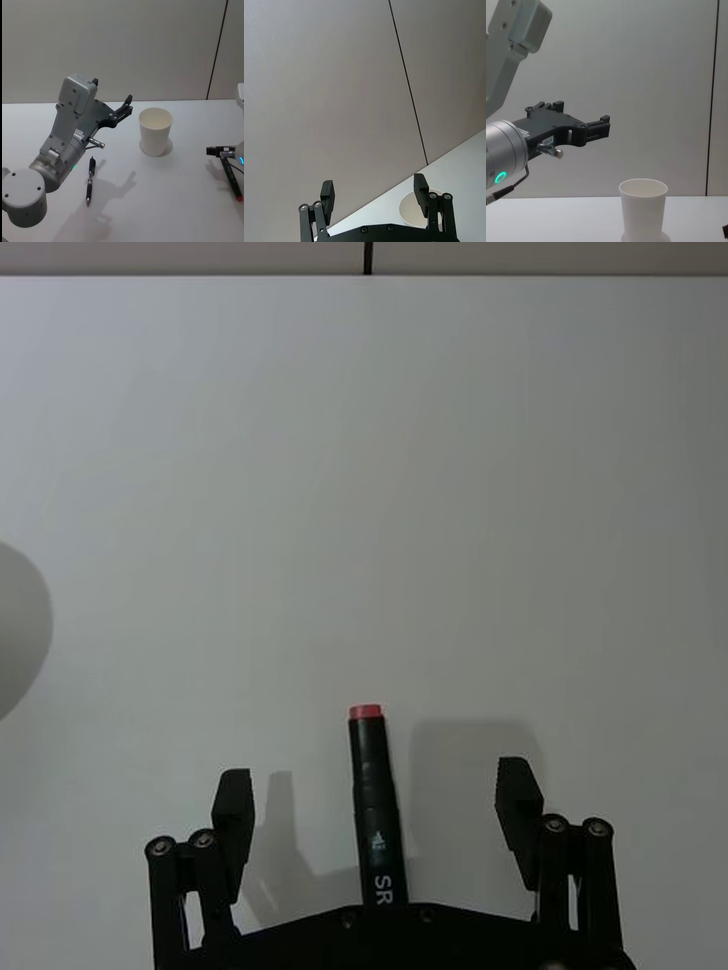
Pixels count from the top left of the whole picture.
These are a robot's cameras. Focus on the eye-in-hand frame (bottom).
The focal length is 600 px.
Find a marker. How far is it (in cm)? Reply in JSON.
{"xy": [372, 805], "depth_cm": 21.7}
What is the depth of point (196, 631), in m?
0.254
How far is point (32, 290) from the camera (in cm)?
31.3
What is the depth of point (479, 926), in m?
0.109
